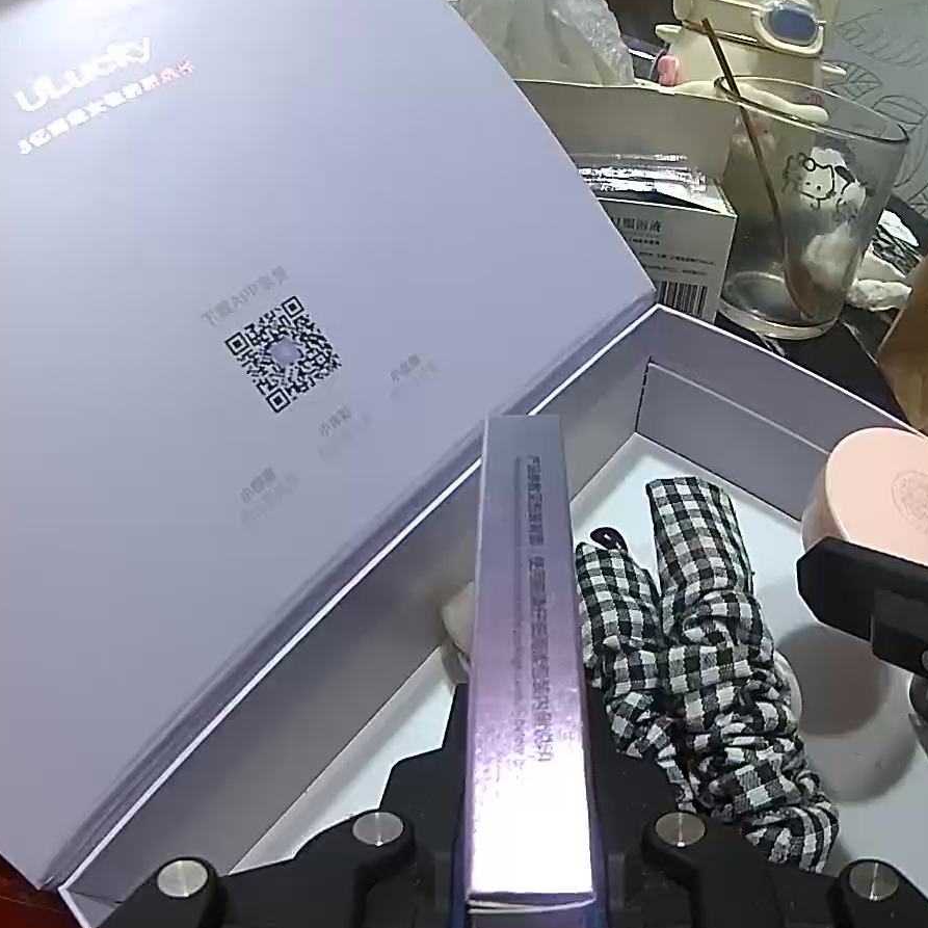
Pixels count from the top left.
depth order the slim purple carton vs the open white box - farther: the open white box
the slim purple carton real width: 1.7 cm
spatial distance the slim purple carton located at (531, 650) to the open white box located at (744, 379): 12.8 cm
